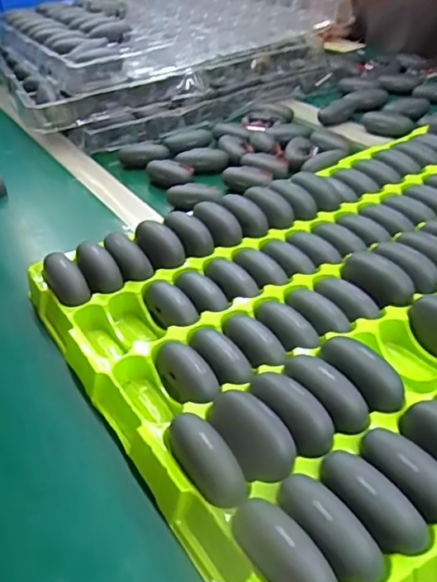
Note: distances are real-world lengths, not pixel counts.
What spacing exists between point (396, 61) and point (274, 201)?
1.668ft

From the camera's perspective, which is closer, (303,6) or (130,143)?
(130,143)

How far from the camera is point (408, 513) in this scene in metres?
0.271

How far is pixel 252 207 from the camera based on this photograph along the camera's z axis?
1.760ft

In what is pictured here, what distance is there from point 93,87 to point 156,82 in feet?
0.286

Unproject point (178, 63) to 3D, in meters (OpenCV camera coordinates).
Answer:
(-0.056, -0.301, 0.770)

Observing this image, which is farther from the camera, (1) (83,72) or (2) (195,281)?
(1) (83,72)

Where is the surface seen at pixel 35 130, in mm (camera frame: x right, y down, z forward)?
(-254, -220, 768)

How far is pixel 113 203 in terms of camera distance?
76.4cm

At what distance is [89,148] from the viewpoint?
76.8cm

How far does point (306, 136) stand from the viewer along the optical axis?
723 mm

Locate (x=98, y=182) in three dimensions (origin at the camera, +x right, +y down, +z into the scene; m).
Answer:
(-0.167, -0.148, 0.767)

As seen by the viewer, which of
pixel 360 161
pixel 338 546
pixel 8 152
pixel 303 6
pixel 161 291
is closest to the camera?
pixel 338 546

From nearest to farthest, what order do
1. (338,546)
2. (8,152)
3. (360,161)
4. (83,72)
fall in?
(338,546), (360,161), (83,72), (8,152)

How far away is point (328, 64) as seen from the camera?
0.879 m

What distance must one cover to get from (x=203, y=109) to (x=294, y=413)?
0.597 metres

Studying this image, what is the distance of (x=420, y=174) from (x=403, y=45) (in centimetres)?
52.1

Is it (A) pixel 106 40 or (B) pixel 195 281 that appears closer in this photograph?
(B) pixel 195 281

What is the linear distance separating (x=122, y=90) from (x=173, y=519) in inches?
24.10

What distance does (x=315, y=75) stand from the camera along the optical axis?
87.5 centimetres

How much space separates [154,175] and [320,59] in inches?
13.59

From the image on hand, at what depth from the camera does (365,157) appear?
646 mm

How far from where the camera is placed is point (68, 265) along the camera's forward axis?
18.34 inches
